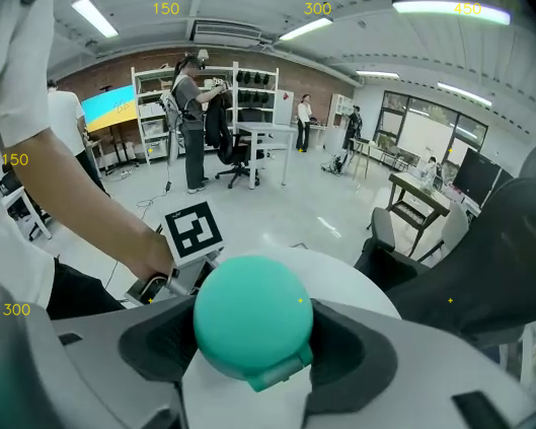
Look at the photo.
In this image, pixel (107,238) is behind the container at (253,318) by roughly 6.6 cm.
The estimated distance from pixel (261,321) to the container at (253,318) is 0.3 cm.
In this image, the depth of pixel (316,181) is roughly 250.7 cm.
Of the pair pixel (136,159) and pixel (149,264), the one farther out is pixel (136,159).
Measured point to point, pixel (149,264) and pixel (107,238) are 5.7 cm apart.
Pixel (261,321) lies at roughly 5.2 cm from the camera.
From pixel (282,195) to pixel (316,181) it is 89.8 cm.
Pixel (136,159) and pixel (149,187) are 184.5 cm apart.
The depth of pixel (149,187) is 190.5 cm.
